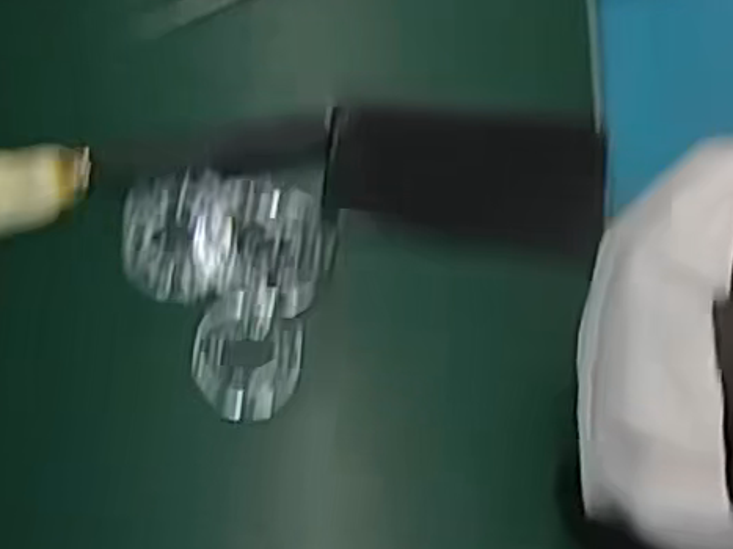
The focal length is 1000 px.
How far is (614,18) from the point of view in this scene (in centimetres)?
142.9

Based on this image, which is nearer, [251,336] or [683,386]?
[683,386]

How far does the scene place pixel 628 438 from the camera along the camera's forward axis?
371 millimetres

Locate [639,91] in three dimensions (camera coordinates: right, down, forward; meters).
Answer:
(0.400, -0.268, 1.446)

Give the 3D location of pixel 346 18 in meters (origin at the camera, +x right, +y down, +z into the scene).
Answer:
(-0.016, -0.206, 0.793)

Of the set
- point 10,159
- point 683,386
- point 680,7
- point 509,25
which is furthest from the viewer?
point 680,7

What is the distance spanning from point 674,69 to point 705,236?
45.94 inches

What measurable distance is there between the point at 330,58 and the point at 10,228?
0.338m

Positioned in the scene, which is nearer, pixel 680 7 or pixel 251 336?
pixel 251 336

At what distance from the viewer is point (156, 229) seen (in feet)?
1.858

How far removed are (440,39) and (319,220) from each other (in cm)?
29.9

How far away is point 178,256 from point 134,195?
1.78 inches

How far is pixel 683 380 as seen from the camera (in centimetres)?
35.0

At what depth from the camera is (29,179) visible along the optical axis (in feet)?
1.819

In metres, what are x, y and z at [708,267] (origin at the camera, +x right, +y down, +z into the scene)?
(0.121, -0.002, 0.350)

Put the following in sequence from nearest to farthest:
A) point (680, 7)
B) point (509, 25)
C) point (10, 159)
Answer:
point (10, 159), point (509, 25), point (680, 7)

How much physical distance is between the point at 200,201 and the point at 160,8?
12.4cm

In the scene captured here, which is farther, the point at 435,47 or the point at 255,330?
the point at 435,47

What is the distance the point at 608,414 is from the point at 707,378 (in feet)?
0.175

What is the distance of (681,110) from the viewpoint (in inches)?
56.50

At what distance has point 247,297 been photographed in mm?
562

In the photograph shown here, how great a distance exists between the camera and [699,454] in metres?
0.339

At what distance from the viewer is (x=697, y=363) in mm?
347
